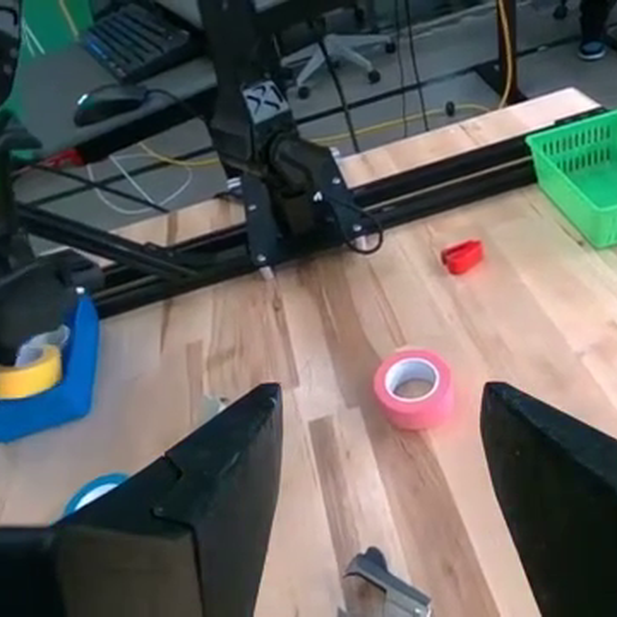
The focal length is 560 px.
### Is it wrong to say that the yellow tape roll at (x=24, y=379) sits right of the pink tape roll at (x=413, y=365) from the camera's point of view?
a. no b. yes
b. yes

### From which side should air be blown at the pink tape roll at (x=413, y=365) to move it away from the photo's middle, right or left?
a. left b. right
a. left

